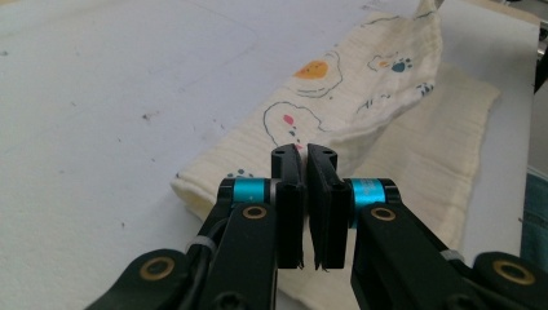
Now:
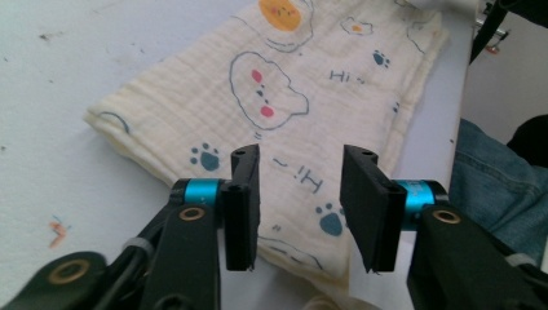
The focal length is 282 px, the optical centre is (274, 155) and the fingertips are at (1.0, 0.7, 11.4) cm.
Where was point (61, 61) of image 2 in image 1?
[159, 139]
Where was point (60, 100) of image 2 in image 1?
[161, 177]
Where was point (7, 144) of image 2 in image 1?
[125, 220]
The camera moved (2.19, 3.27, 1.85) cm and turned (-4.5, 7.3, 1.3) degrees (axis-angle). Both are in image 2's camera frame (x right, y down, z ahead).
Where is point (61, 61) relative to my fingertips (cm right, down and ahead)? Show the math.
In image 1: (159, 139)
Lens distortion: small
Corrected for the turn = (159, 139) rotated by (4.5, -7.3, -1.3) degrees = (113, 118)
Shift in y = 118 − 61 = 57 px
Pixels from centre = 118 − 155 = -37 px
Depth = (focal length × move down − pixels from centre × move ahead) ÷ shift = (282 × 3.27 − (-37) × 1.85) ÷ 57 = (922.14 − (-68.45)) ÷ 57 = 990.59 ÷ 57 = 17.4 cm
Right of the camera ≈ -13.3 cm
Down from the camera ≈ -5.9 cm
From the fingertips = (right, down, depth) − fingertips = (-13.3, -5.9, 17.4) − (1.0, 0.7, 11.4) = (-14.3, -6.6, 6.0) cm
Between the fingers? no
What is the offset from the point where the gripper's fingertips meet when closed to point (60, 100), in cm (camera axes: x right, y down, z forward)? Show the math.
In image 1: (161, 177)
Lens distortion: small
Corrected for the turn = (161, 177) rotated by (4.5, -7.3, -1.3) degrees = (118, 159)
Shift in y = 159 − 100 = 59 px
Pixels from centre = 159 − 155 = 4 px
Depth = (focal length × move down − pixels from centre × move ahead) ÷ shift = (282 × 3.27 − 4 × 1.85) ÷ 59 = (922.14 − 7.4) ÷ 59 = 914.74 ÷ 59 = 15.5 cm
Right of the camera ≈ -11.9 cm
Down from the camera ≈ -3.1 cm
From the fingertips = (right, down, depth) − fingertips = (-11.9, -3.1, 15.5) − (1.0, 0.7, 11.4) = (-12.9, -3.8, 4.1) cm
Between the fingers? no
